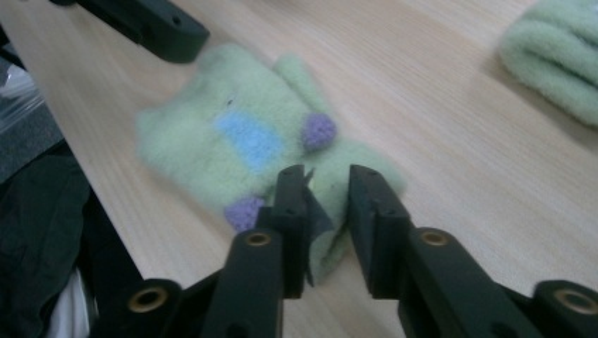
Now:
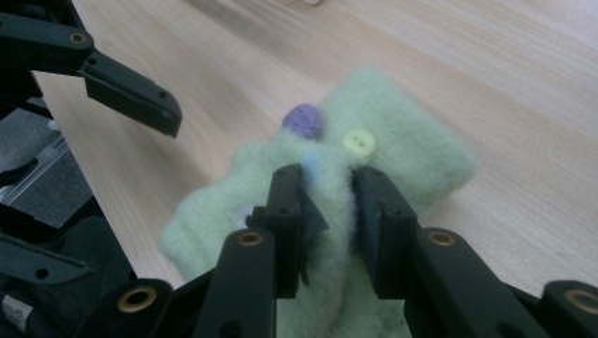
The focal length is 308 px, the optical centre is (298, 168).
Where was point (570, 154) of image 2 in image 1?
[500, 77]
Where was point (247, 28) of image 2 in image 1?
out of view
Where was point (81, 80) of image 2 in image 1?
[43, 2]
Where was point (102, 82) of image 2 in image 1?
moved
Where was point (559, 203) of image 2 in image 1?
[487, 115]
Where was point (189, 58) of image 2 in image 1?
out of view
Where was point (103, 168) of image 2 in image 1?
[63, 83]
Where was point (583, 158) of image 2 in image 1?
[509, 80]
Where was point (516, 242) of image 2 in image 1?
[450, 146]
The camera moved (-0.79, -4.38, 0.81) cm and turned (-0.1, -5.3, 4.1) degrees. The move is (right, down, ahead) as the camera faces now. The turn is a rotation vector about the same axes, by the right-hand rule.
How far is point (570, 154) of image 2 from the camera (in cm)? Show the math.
Match in image 1: (500, 77)
Lens distortion: small
Without the rotation = (500, 77) rotated by (0.1, 5.3, -4.1) degrees = (536, 54)
Parallax in y = 54 - 154 = -100 px
Pixels from centre = 54 - 168 = -114 px
Depth = (focal length * move down - pixels from centre * move ahead) / parallax = (308 * (-4.38) - (-114) * 0.81) / (-100) = (-1349.04 - (-92.34)) / (-100) = -1256.7 / (-100) = 12.6 cm
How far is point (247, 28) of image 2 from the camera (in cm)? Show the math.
Match in image 1: out of view, so can't triangulate
Depth by eye: about 20.8 cm
